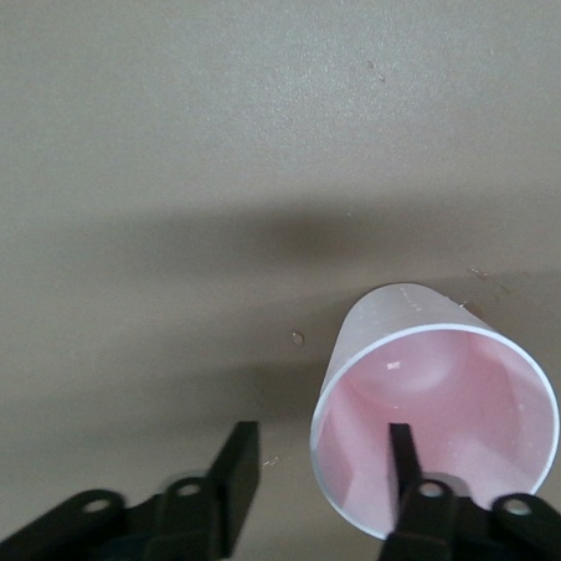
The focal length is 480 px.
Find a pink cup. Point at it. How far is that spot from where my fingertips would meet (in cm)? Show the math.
Where the fingertips would meet: at (322, 450), depth ~ 16.4 cm
Pink cup: at (416, 361), depth ~ 22.0 cm
Ahead = object depth - fingertip depth = 22.0 - 16.4 = 5.6 cm
Right of the fingertips ~ 4.0 cm
Down from the fingertips ~ -2.0 cm
Distance = sqrt(ahead**2 + right**2 + down**2) = sqrt(5.6**2 + 4.0**2 + (-2.0)**2) = 7.2 cm
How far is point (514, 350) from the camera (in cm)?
15.0
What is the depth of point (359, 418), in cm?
19.7
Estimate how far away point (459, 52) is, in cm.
19.6
